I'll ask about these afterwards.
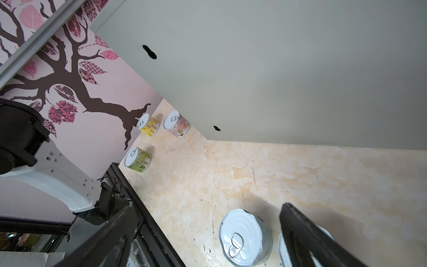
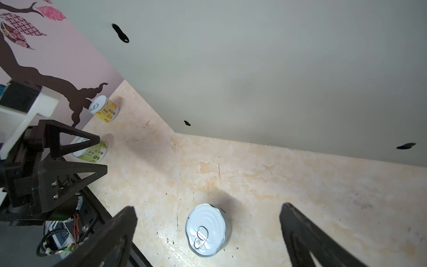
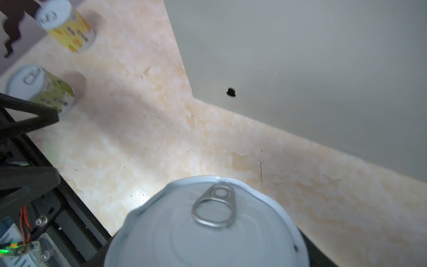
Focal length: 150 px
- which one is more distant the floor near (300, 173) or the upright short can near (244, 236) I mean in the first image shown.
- the floor
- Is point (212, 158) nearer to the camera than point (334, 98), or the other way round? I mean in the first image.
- point (334, 98)
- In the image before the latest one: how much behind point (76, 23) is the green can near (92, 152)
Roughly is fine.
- 0.27 metres
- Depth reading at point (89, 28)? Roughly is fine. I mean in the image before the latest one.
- 0.20 metres
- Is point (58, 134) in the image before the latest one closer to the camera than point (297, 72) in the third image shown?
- no
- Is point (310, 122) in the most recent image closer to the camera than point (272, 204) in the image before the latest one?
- yes
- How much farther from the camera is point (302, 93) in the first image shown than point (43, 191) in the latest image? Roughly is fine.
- 0.09 metres
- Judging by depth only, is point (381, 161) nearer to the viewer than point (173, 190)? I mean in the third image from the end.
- yes
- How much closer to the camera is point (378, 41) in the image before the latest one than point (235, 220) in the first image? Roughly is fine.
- 0.13 metres
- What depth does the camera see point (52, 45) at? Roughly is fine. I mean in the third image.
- 0.37 metres
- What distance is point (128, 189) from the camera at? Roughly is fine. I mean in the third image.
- 0.26 metres
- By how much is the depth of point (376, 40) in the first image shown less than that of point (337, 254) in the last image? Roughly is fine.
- 0.08 metres
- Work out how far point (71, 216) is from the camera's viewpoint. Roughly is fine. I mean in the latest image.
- 0.26 metres
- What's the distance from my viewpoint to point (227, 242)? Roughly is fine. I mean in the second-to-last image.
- 0.28 metres
